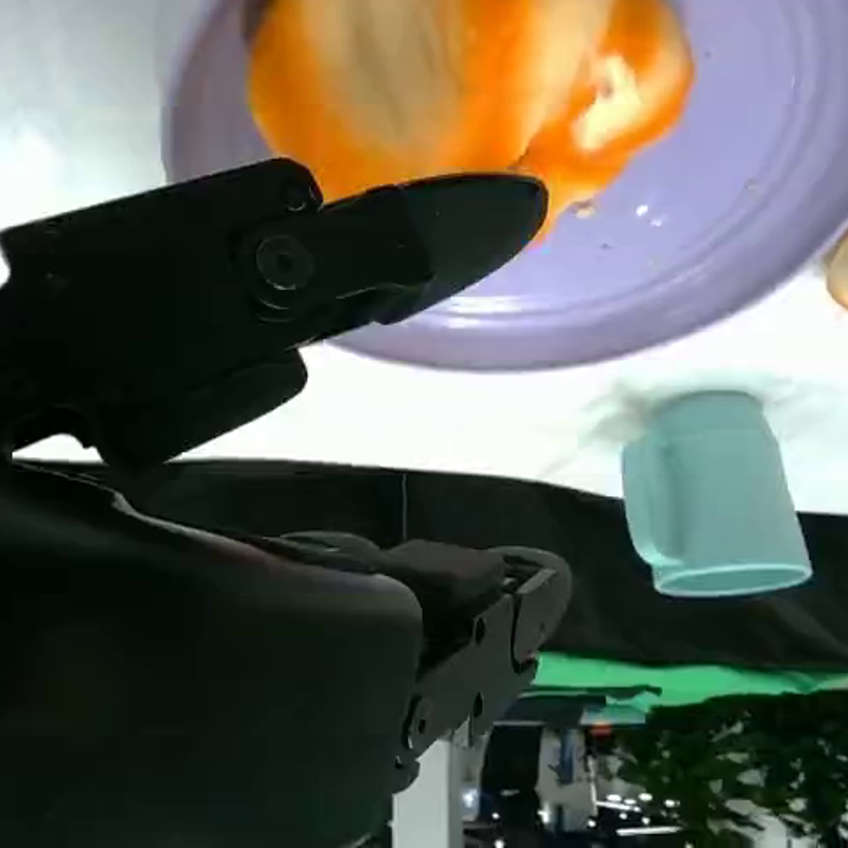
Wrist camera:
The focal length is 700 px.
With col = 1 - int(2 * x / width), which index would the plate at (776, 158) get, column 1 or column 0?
column 0

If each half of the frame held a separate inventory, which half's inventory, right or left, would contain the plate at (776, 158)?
right

